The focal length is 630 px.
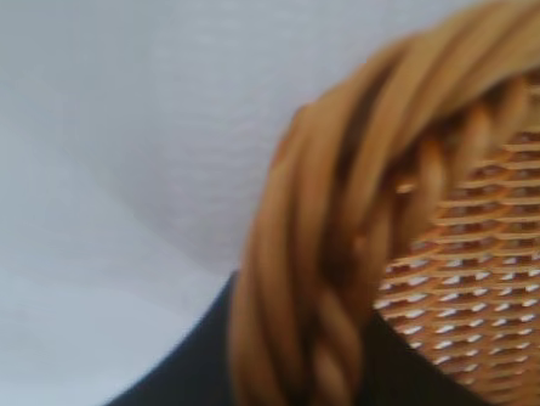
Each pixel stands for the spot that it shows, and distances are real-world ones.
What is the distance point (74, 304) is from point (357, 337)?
14.6 centimetres

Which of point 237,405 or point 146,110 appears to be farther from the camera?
point 146,110

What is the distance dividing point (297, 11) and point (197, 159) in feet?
0.194

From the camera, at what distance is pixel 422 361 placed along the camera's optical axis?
83 mm

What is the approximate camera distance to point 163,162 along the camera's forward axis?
0.207 meters

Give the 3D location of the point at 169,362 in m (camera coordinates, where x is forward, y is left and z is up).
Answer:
(0.085, 0.013, -0.021)

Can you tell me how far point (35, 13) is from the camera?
0.183m

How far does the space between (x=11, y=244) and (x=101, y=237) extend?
1.05 inches

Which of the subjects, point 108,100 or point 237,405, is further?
point 108,100

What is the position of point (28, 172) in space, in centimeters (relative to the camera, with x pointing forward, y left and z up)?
(19.6, 7.4, 1.0)

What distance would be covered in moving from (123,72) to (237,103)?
0.123 feet

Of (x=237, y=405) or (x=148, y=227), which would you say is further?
(x=148, y=227)

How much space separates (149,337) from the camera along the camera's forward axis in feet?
0.740

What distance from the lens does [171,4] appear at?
19.2cm

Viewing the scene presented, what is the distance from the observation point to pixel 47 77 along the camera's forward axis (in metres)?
0.189

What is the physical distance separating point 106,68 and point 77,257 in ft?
0.204

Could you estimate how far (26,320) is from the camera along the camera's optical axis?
21.1 cm

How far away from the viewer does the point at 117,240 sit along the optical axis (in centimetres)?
21.1

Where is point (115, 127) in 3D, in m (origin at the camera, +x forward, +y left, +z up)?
(0.199, 0.048, 0.024)

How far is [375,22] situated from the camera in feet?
0.694

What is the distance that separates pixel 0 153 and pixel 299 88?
0.096m
